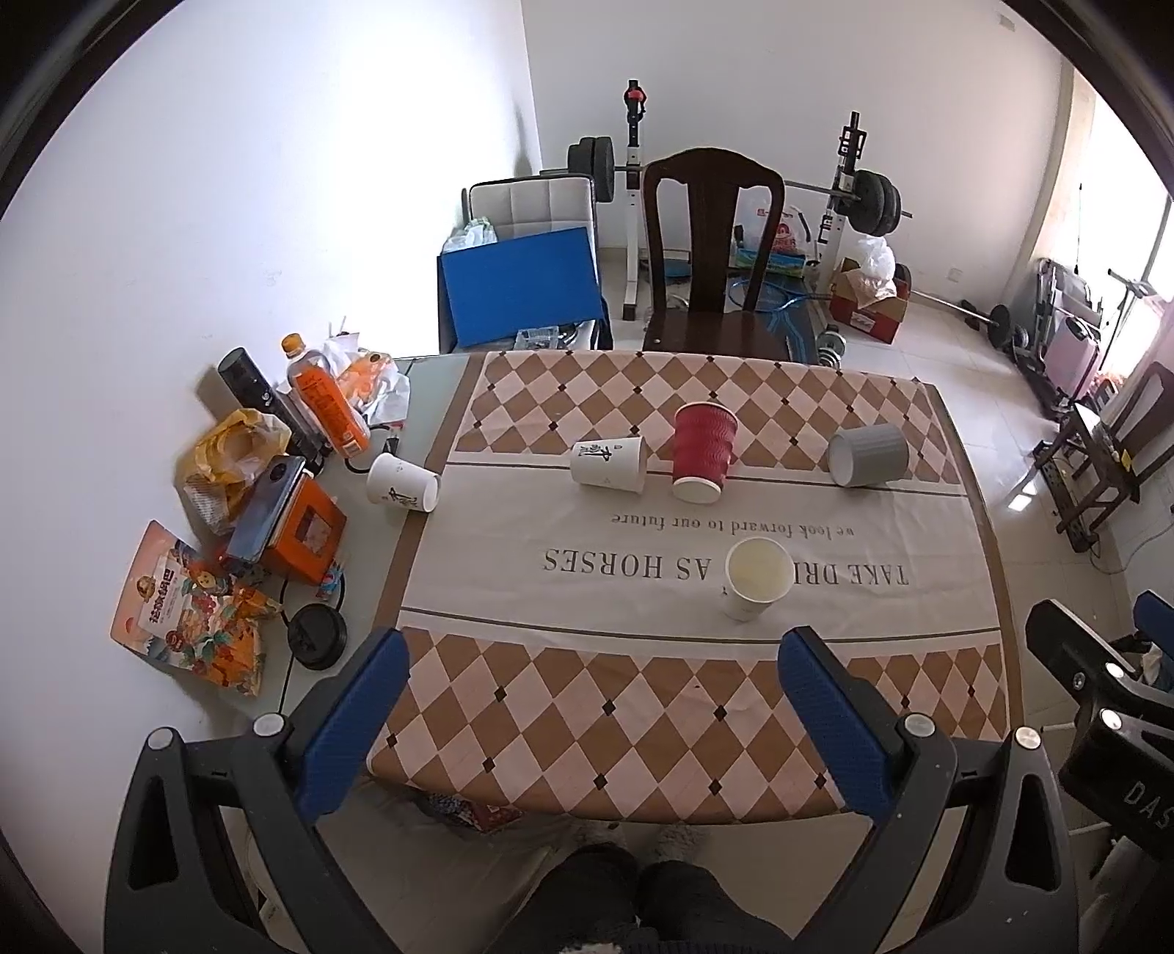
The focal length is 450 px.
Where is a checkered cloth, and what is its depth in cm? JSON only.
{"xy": [661, 705], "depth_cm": 44.8}
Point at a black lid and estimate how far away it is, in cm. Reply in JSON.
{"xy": [318, 637], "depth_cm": 48.5}
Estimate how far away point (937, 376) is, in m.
1.722
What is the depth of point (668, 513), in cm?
58.0
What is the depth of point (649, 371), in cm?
72.9
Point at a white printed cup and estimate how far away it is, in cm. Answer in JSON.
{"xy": [610, 463], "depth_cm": 55.8}
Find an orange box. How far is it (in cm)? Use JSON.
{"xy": [305, 529], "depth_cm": 51.3}
